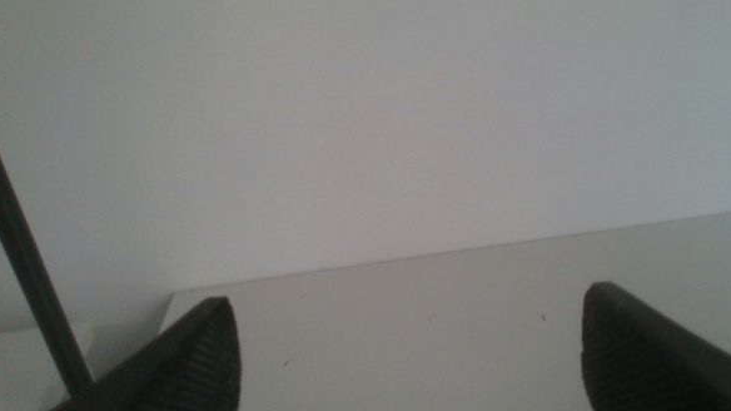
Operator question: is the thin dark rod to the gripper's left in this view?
yep
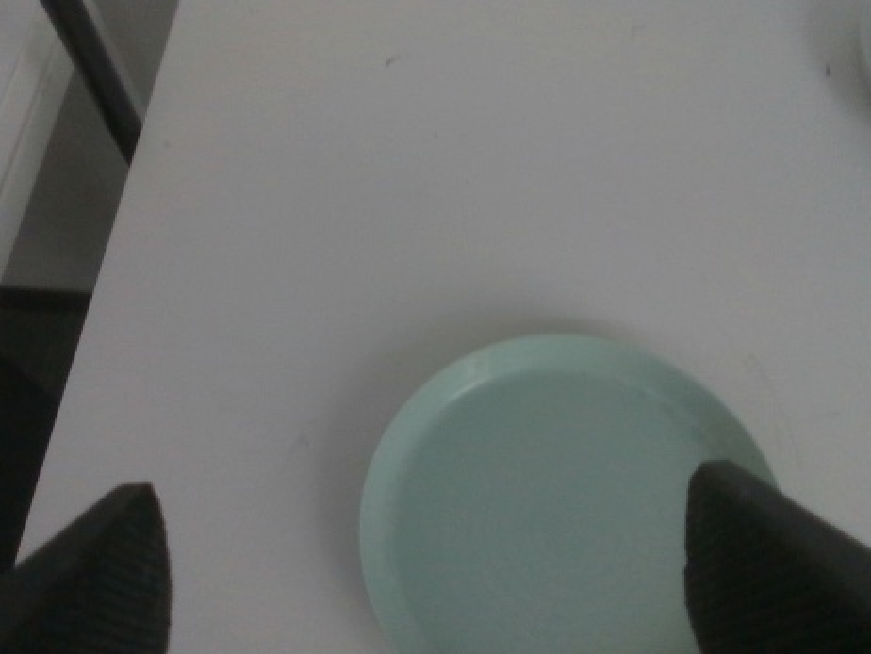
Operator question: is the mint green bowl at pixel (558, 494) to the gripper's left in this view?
nope
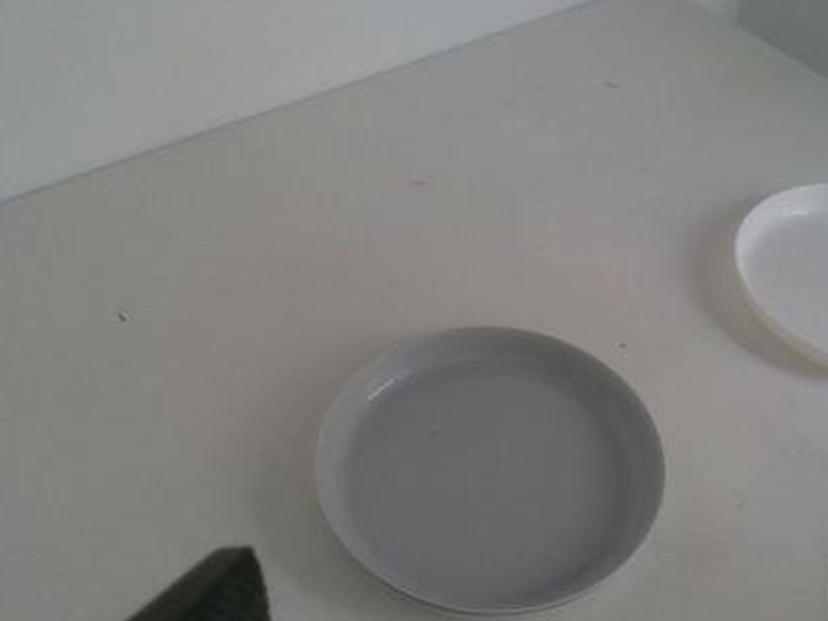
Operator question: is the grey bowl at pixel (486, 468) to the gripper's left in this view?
yep
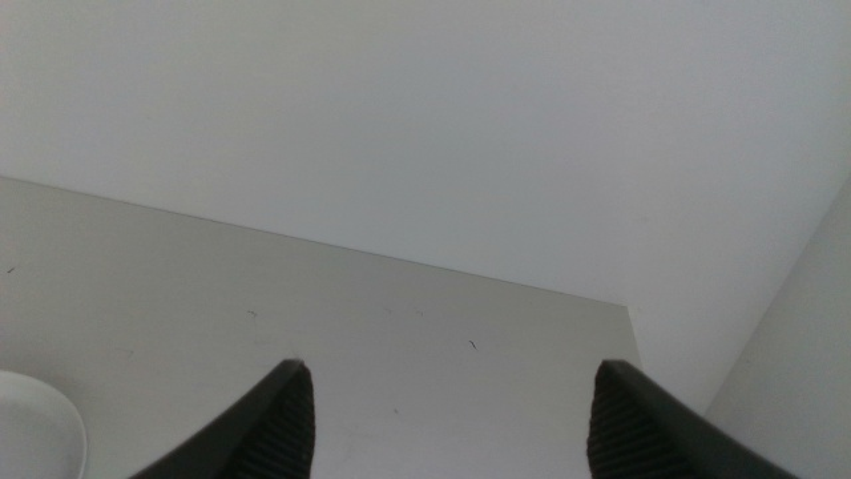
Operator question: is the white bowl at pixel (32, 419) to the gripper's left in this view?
yep
